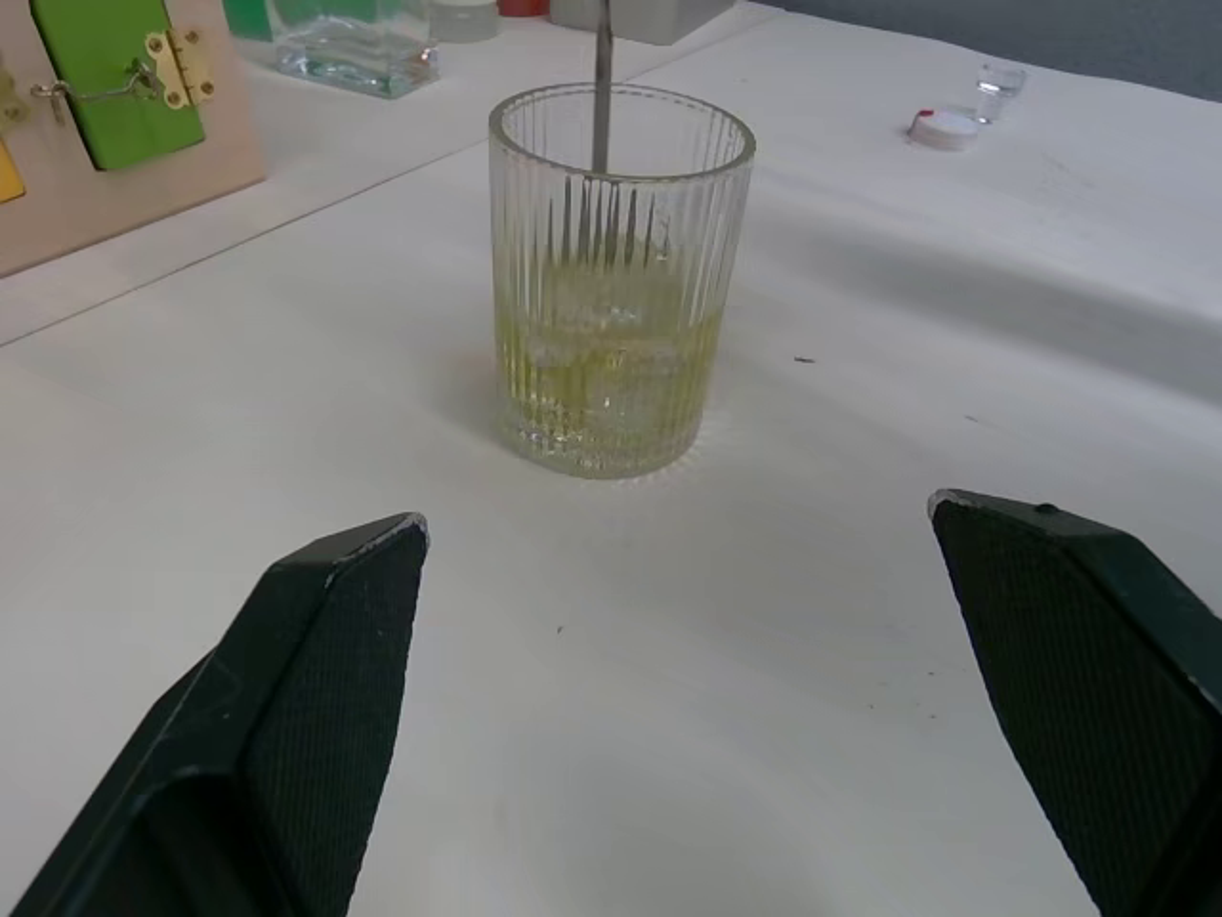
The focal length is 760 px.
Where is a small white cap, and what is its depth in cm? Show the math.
Pixel: (940, 128)
Edge pixels: (912, 123), (976, 136)
Span in the image = √((976 - 912)² + (136 - 123)²) = 65 px
Physical span ≈ 3.8 cm
Depth = focal length × physical span / span in the image = 760 × 3.8 / 65 = 44.4 cm
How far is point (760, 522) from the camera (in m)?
0.224
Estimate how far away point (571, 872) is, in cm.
14.9
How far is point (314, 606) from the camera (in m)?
0.069
